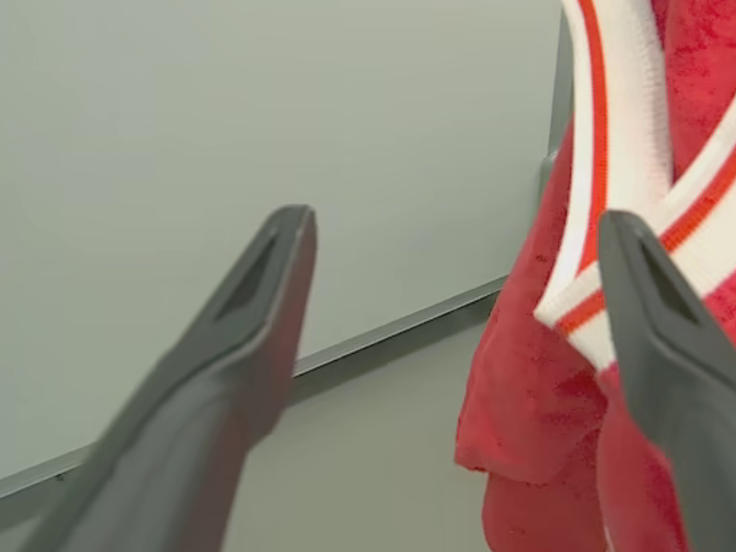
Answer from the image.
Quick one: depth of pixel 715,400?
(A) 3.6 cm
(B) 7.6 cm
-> (B) 7.6 cm
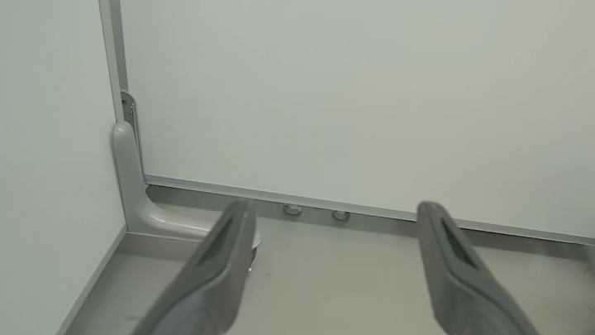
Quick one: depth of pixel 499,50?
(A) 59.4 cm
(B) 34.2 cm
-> (A) 59.4 cm
